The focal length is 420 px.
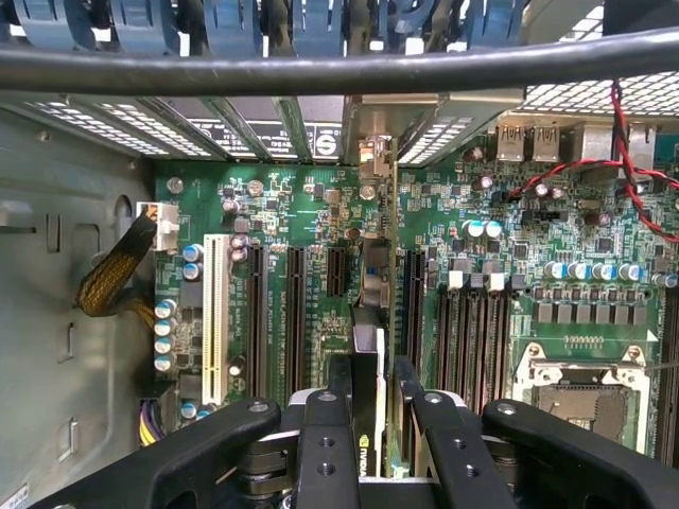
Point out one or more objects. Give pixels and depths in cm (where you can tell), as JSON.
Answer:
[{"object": "gpu", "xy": [368, 318]}, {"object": "red wire", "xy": [626, 158]}, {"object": "board", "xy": [285, 212], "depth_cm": 21.9}]

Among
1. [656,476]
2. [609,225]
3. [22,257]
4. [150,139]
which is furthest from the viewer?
[609,225]

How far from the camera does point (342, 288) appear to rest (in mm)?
217

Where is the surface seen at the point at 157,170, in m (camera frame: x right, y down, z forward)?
(-0.094, -0.047, 0.217)

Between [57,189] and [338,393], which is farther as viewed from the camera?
[57,189]

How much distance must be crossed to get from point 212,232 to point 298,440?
149mm

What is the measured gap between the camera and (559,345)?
0.22m

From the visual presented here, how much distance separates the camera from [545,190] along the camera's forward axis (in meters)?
0.21

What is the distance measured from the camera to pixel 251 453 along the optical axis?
95 millimetres

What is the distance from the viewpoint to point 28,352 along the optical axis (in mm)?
140

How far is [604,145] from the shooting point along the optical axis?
19.1cm

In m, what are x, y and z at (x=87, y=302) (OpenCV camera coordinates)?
(-0.093, 0.016, 0.153)

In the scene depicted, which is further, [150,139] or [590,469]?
[150,139]

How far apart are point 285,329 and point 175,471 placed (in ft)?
0.46

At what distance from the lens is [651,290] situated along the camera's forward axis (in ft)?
0.73

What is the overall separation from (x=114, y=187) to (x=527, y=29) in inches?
6.95

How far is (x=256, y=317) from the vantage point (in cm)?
21.7

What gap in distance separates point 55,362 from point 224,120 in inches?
4.31
